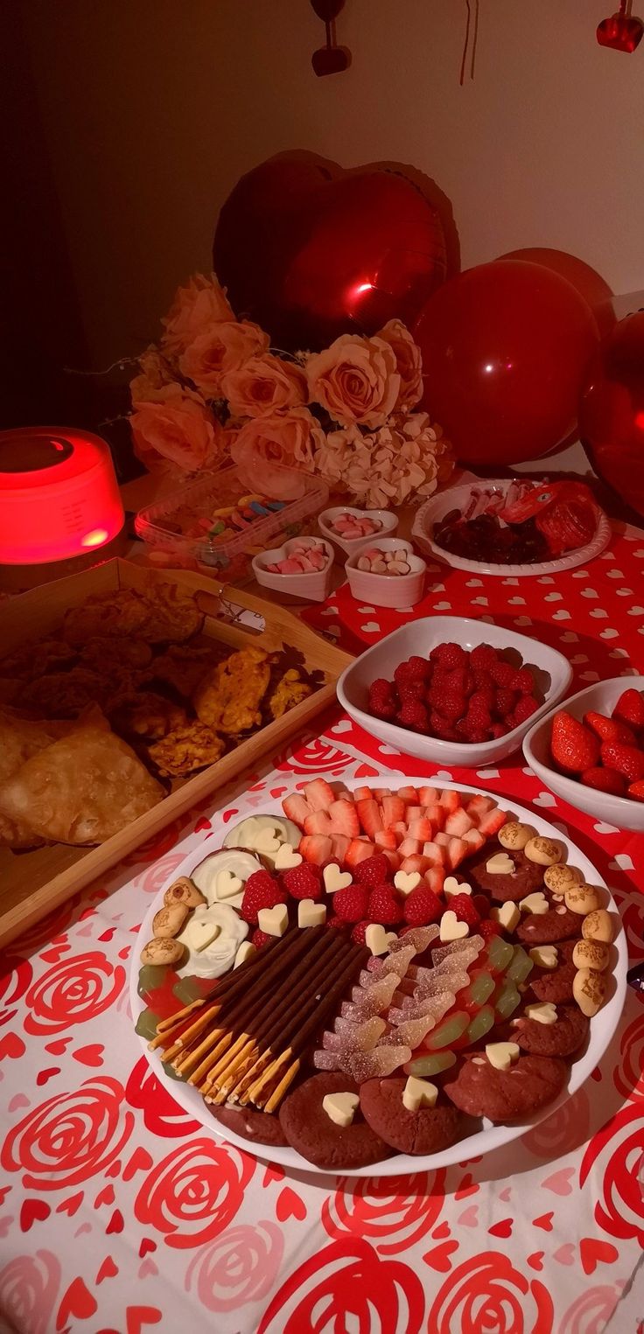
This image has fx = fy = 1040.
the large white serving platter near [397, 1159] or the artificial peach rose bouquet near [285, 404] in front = large white serving platter
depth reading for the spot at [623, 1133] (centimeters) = 64.3
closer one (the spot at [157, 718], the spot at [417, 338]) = spot at [157, 718]
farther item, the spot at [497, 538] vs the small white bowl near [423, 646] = spot at [497, 538]
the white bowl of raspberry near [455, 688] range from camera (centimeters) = 89.1
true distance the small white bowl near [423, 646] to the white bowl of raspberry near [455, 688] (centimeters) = 11.4
